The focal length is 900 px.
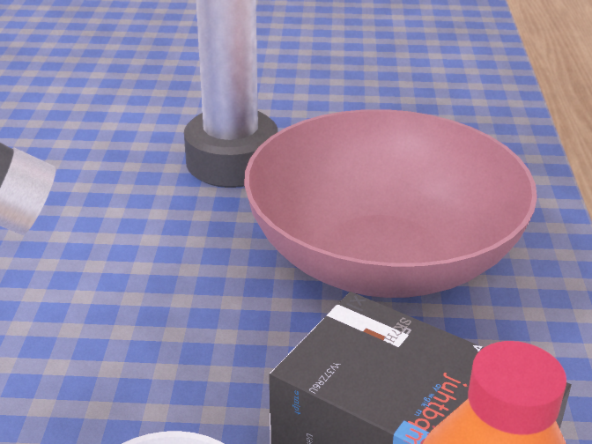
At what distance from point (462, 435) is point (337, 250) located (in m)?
0.308

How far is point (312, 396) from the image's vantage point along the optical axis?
0.417 meters

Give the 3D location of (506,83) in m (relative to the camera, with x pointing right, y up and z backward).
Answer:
(0.193, 0.127, -0.825)

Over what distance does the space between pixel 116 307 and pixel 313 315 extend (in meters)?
0.123

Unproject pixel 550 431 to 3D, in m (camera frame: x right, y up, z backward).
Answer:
(0.084, -0.069, -0.298)

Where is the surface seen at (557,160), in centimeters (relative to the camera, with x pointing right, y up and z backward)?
(20.7, 4.8, -71.3)

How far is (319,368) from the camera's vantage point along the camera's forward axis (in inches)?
16.90

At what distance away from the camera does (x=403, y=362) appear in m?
0.433

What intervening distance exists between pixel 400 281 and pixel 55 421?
205 millimetres

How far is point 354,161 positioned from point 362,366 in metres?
0.255

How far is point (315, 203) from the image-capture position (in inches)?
25.16

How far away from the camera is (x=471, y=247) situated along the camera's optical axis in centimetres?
59.9

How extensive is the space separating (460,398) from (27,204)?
0.211 metres

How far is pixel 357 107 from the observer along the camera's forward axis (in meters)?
0.785

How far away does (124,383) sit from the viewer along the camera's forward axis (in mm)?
509

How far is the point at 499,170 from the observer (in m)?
0.616

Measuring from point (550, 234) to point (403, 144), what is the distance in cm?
12.2

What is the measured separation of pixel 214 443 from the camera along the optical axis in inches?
14.47
